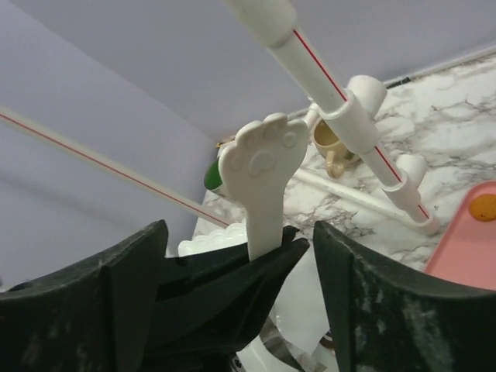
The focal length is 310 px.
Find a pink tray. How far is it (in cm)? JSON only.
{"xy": [463, 256], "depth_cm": 42.8}
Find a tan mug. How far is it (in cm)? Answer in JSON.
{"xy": [338, 156], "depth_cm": 58.6}
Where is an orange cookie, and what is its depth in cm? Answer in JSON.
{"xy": [483, 205], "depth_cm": 43.5}
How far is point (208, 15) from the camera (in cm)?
62.3
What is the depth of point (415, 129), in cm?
57.1
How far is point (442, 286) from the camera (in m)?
0.068
